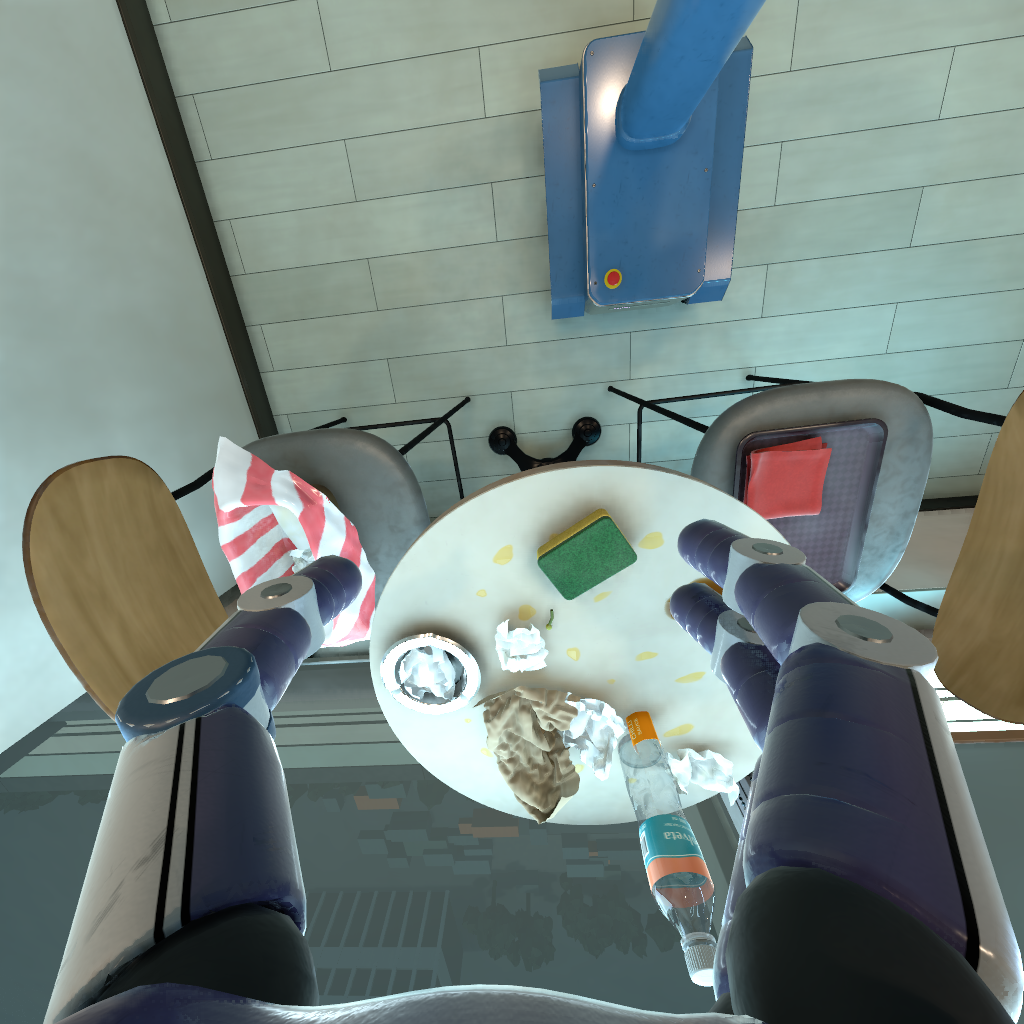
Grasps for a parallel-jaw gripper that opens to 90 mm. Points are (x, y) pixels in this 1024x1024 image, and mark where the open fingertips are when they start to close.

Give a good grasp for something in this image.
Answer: [[487, 627], [550, 633]]

